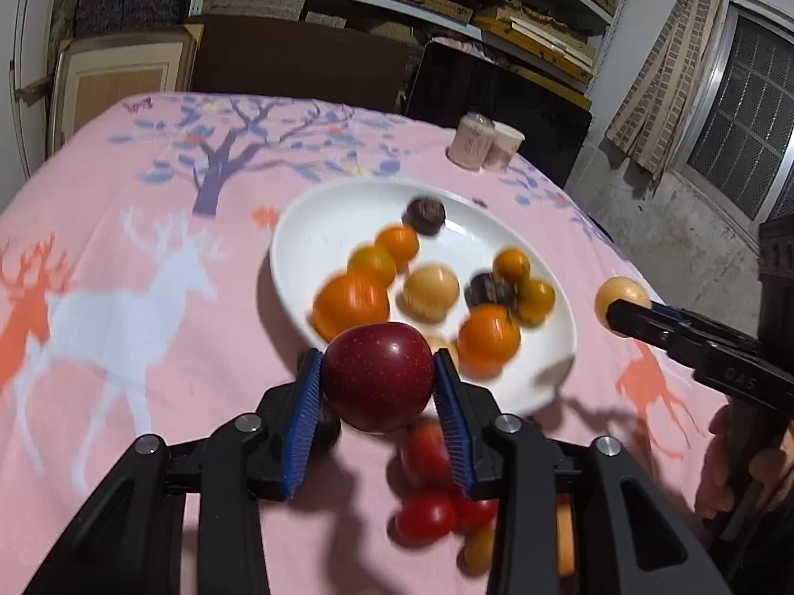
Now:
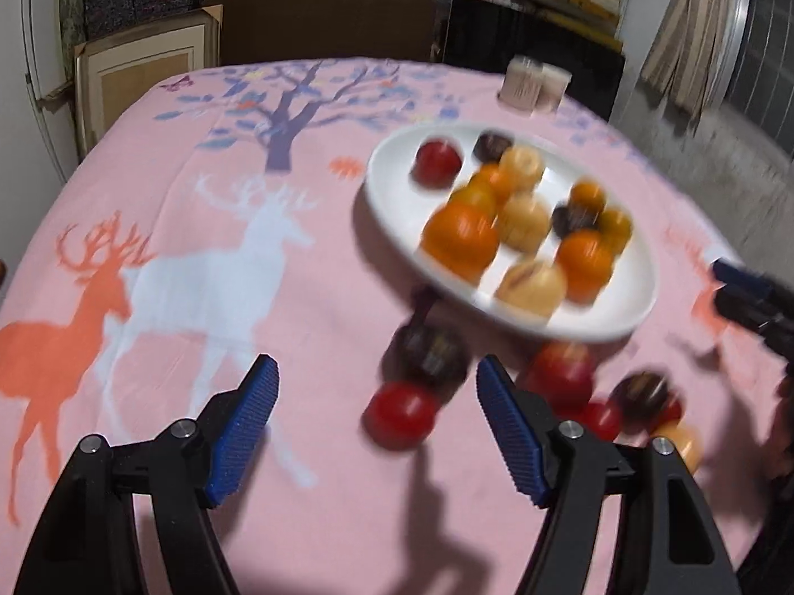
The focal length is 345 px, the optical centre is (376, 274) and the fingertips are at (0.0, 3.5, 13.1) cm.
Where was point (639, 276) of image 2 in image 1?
[556, 351]
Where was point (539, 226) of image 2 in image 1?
[443, 298]
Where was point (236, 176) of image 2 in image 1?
[162, 215]
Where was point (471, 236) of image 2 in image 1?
[361, 306]
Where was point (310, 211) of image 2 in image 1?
[220, 260]
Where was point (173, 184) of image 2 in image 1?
[105, 214]
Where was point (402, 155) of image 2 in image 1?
[317, 213]
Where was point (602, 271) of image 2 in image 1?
[506, 348]
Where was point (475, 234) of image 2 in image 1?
[367, 303]
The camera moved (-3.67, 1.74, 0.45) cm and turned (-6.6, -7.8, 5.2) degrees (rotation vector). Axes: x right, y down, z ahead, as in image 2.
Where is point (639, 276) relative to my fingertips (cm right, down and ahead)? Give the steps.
Same point in image 1: (556, 351)
Lens distortion: too large to triangulate
Depth ≈ 22.3 cm
Right of the camera ≈ 21.6 cm
Down from the camera ≈ 0.2 cm
Offset = (right, down, depth) − fingertips = (21.6, 0.2, 22.3) − (0.0, 3.5, 13.1) = (21.6, -3.3, 9.2) cm
Between the fingers? no
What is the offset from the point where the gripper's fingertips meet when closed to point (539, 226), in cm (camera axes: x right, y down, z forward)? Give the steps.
Same point in image 1: (443, 298)
Lens distortion: too large to triangulate
Depth ≈ 22.5 cm
Right of the camera ≈ 11.6 cm
Down from the camera ≈ -3.4 cm
Offset = (right, down, depth) − fingertips = (11.6, -3.4, 22.5) − (0.0, 3.5, 13.1) = (11.6, -6.9, 9.4) cm
Between the fingers? no
